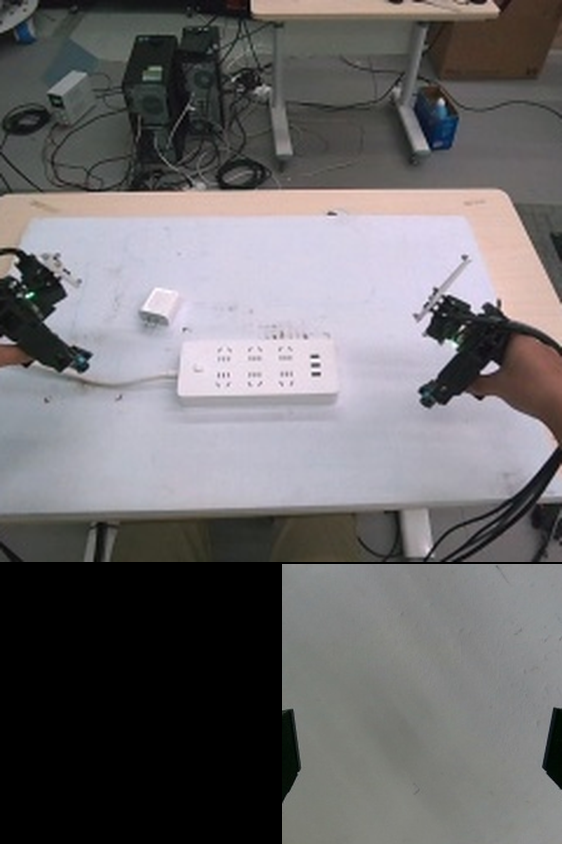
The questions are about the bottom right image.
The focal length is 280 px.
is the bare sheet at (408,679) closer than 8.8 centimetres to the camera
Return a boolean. false
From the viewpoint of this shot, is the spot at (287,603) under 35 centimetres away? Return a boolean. true
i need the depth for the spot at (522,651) I'd estimate 19.2 centimetres.
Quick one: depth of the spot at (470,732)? Maybe 19.1 centimetres.
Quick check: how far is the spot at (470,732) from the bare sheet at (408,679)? Roughly 5.5 centimetres in a straight line.
